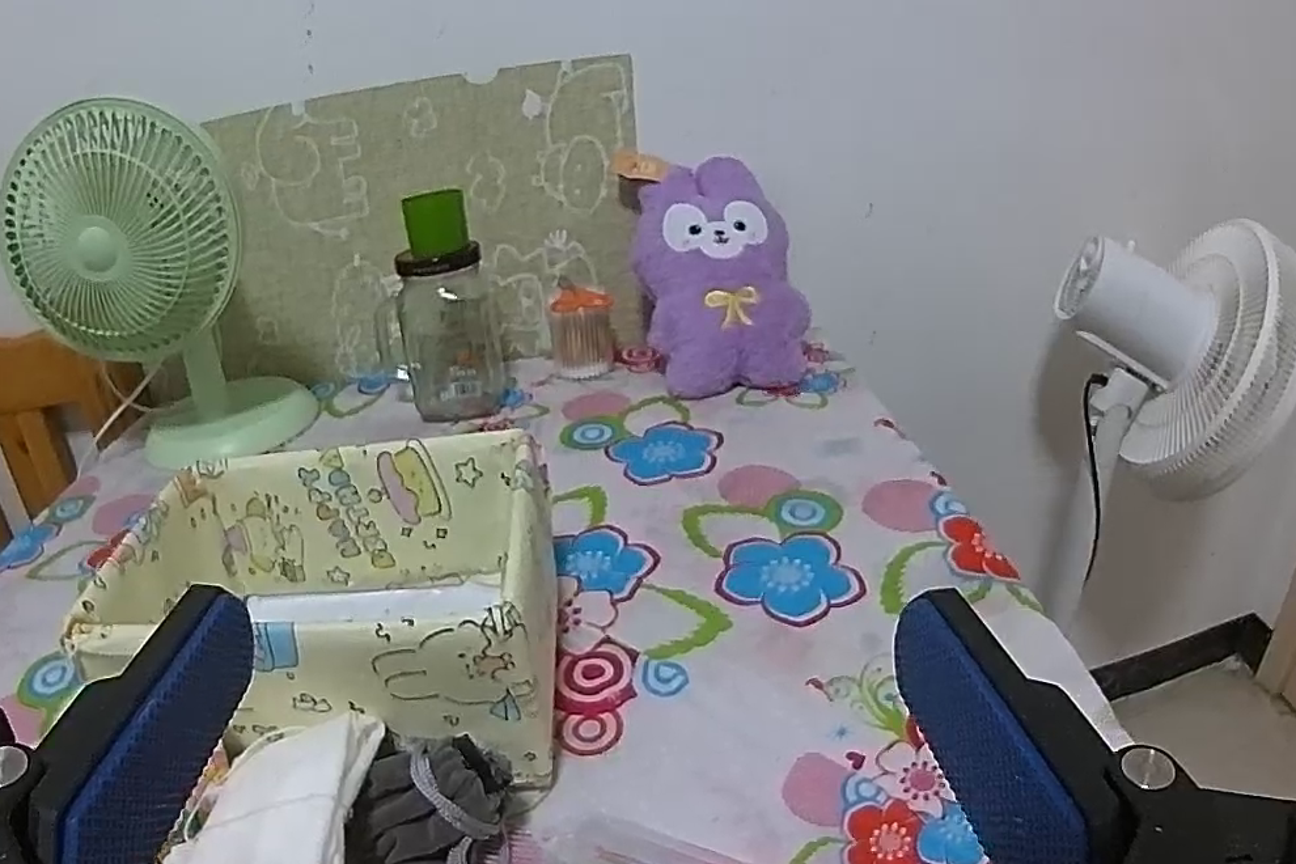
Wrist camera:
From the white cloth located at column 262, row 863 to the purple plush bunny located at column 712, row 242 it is 567 mm.
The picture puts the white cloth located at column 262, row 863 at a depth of 207 mm.
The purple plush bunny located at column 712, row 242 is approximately 120 mm in width.
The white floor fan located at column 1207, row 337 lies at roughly 582 mm from the camera.
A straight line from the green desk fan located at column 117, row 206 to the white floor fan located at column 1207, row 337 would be 936 mm long.
